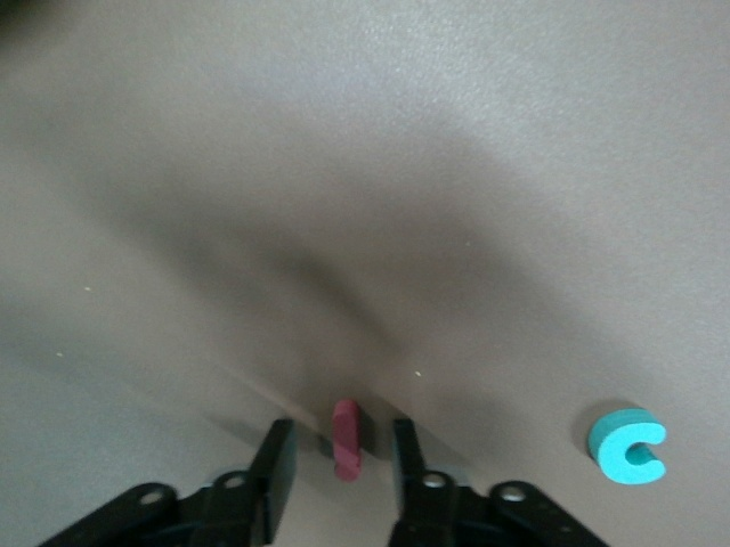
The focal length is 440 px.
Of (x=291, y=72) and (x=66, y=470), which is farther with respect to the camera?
(x=66, y=470)

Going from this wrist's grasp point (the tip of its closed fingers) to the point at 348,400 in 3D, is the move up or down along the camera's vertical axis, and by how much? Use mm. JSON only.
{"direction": "up", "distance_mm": 21}

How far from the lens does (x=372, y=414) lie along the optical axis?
0.15 meters

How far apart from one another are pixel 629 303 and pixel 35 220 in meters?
0.19

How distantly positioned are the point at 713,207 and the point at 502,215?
0.06 metres

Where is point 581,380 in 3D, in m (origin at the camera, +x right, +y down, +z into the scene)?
(0.069, 0.033, 0.143)

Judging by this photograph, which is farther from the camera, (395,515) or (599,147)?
(395,515)

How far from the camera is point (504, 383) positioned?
145 mm

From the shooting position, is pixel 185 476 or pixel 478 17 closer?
pixel 478 17

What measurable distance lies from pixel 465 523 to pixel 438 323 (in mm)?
57

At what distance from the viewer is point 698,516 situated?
15.5cm

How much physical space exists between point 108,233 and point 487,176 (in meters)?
0.12

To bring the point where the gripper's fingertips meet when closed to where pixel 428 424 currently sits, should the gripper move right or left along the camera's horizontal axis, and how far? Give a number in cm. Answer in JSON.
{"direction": "right", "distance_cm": 3.1}

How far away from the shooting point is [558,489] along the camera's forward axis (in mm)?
156

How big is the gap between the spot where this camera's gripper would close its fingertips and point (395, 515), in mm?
33

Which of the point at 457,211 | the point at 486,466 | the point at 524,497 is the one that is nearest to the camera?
the point at 524,497

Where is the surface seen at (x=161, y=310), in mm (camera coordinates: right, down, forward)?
(-68, 11, 145)

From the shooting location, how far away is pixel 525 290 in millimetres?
135

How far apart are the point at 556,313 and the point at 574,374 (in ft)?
0.07

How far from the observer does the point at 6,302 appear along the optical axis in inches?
5.83

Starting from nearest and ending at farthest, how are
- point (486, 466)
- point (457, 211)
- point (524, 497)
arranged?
point (524, 497) → point (457, 211) → point (486, 466)

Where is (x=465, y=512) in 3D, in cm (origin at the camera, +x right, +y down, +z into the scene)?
(2.4, 5.9, 11.0)

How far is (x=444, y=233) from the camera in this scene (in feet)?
0.43

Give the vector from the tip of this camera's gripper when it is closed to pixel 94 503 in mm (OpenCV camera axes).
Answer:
(-98, 26, 8)

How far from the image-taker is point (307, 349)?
14.6cm

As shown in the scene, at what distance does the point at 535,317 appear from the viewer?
0.14 metres

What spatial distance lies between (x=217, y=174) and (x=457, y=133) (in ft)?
0.23
